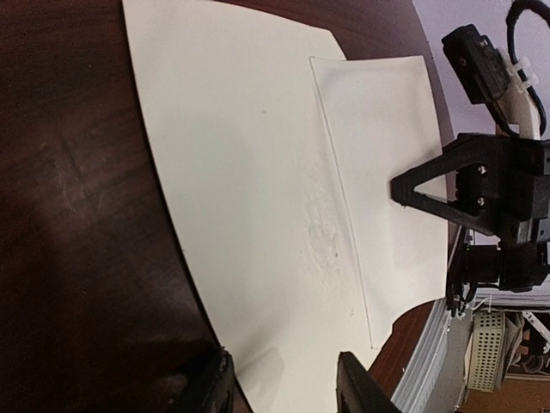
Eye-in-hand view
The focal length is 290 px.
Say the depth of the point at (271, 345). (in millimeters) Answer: 111 mm.
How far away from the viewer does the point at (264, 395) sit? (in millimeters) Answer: 106 mm.
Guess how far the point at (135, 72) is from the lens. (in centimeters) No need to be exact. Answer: 8 cm.
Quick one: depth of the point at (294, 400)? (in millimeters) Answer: 119 mm.
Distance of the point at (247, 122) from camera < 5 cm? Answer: No.
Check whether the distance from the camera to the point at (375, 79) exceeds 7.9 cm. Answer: Yes.
